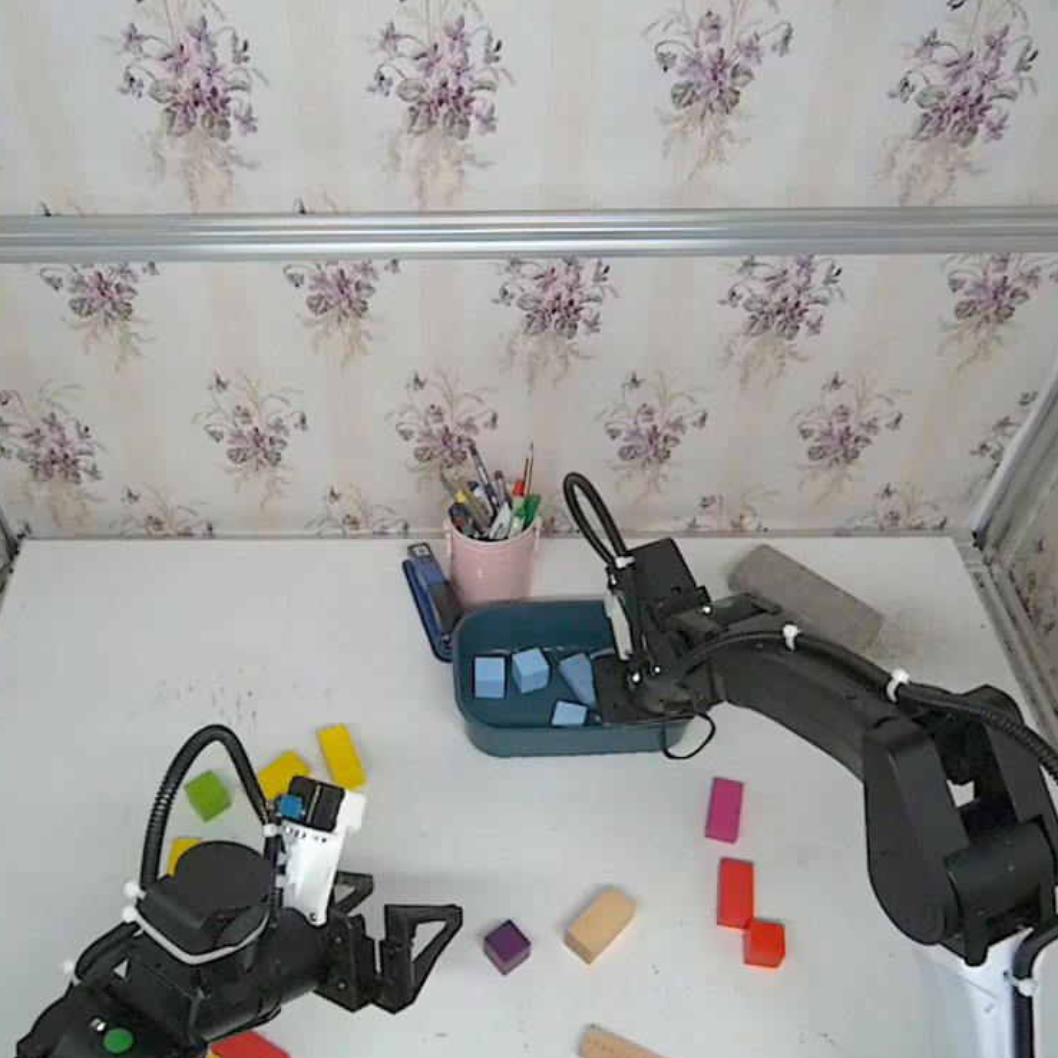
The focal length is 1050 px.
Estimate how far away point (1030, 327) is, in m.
1.07
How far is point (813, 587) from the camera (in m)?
1.15
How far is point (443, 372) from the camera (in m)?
1.11
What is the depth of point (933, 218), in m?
0.98
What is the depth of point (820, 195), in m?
0.98
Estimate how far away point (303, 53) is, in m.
0.88
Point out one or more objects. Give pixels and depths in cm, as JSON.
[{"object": "tan wood block", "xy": [612, 908], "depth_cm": 91.9}, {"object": "purple cube block", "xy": [505, 945], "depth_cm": 89.0}, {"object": "red long block", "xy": [734, 875], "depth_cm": 95.4}, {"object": "stamped wood long block", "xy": [604, 1050], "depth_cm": 84.4}, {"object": "pens in cup", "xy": [489, 511], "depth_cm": 112.5}, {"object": "pink pen cup", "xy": [480, 572], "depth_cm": 113.2}]
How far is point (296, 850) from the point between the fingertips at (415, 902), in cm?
12.3
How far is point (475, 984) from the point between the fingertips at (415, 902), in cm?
17.5
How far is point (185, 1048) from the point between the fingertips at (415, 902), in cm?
21.6
